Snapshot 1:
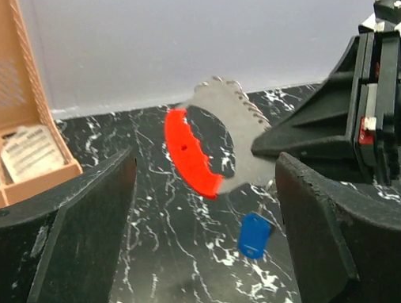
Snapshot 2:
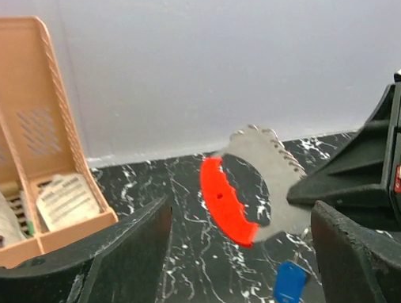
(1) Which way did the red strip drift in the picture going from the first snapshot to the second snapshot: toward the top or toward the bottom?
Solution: Toward the bottom.
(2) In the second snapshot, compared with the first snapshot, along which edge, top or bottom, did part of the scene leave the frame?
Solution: Bottom.
